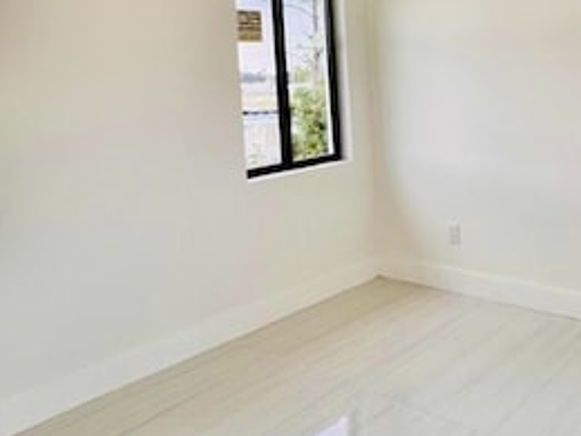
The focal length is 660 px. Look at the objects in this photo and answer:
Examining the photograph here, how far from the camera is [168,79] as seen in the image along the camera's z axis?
3357 mm

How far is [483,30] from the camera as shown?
3.71 m

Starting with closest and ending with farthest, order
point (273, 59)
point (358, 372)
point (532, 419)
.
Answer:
point (532, 419) → point (358, 372) → point (273, 59)

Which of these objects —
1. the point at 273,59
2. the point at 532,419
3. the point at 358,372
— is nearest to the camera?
the point at 532,419

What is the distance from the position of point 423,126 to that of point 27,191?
93.1 inches

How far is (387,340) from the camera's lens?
3642 mm

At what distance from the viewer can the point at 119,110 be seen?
10.5 ft

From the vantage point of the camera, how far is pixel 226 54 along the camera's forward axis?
140 inches

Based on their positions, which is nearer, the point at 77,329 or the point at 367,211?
the point at 77,329

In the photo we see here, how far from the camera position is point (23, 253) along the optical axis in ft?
9.83

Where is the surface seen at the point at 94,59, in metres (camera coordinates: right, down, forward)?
(-0.89, -0.75, 3.07)

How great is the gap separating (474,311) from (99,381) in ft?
6.73

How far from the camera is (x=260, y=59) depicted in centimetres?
385

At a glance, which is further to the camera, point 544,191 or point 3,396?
point 544,191

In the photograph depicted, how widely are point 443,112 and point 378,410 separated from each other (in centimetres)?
191

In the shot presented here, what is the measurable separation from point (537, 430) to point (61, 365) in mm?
2045

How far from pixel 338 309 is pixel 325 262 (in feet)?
1.11

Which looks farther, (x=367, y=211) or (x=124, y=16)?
(x=367, y=211)

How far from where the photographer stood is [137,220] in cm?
335

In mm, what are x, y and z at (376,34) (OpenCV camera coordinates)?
(590, -1248, 4309)

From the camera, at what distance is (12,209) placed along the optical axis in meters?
2.93

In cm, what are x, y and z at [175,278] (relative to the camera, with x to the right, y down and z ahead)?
(-57, 28, 354)

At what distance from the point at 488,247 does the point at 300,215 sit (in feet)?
3.83
